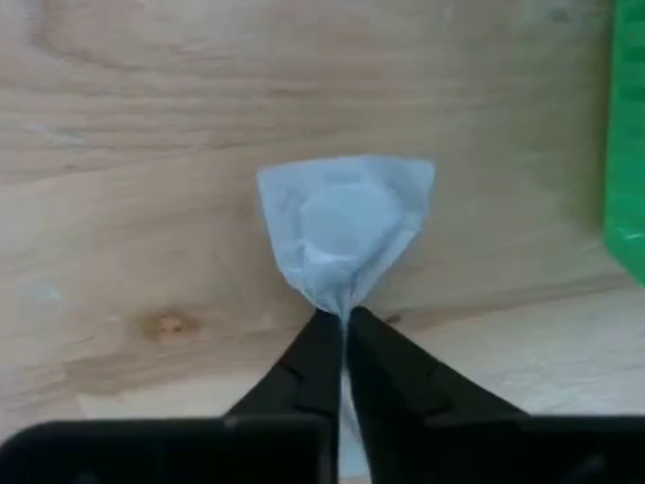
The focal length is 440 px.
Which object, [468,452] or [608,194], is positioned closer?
[468,452]

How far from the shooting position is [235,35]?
8.3 centimetres

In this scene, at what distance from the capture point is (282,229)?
0.319 feet

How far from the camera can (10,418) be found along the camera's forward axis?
0.106 metres

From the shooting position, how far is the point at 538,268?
0.365ft

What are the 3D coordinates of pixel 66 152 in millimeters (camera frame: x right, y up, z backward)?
(-53, 18, -86)

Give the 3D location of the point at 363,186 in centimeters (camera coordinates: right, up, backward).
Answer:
(0.9, 1.2, -9.7)

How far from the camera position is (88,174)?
0.088 meters

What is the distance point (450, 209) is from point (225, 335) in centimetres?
6.2

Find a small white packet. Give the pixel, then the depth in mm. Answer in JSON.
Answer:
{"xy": [343, 229], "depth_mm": 98}

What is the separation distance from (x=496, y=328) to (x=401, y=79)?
0.224 feet

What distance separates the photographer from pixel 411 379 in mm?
68

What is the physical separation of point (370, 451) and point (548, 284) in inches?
2.51

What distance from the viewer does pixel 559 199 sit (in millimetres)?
105

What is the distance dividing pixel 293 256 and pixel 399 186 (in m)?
0.028

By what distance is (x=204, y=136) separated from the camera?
0.292ft

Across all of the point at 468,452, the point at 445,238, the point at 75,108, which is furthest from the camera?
the point at 445,238

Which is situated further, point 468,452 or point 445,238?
point 445,238
